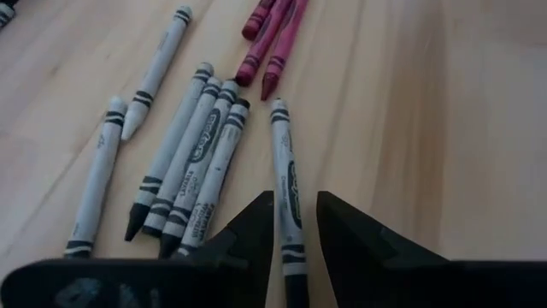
Q1. Camera-to-point (25, 74) range? Answer in millimetres.
A1. The camera is 153 mm from point (25, 74).

Q2. Compute the depth of point (57, 159) in camera coordinates. Answer in millimetres.
A2. I'd estimate 129 mm.

Q3. What's the range from the camera to point (288, 137)? Answer in millimetres.
A3. It's 126 mm away.

Q4. If I'm looking through this camera, how far away is point (179, 186)? Answer in millimetres.
A4. I'd say 115 mm.

Q5. what is distance of point (407, 77) to the camera
Answer in millimetres.
A5. I'd estimate 141 mm.

Q6. Next, the distance between point (315, 172) and point (183, 68). Answer in millimetres.
A6. I'd say 92 mm.

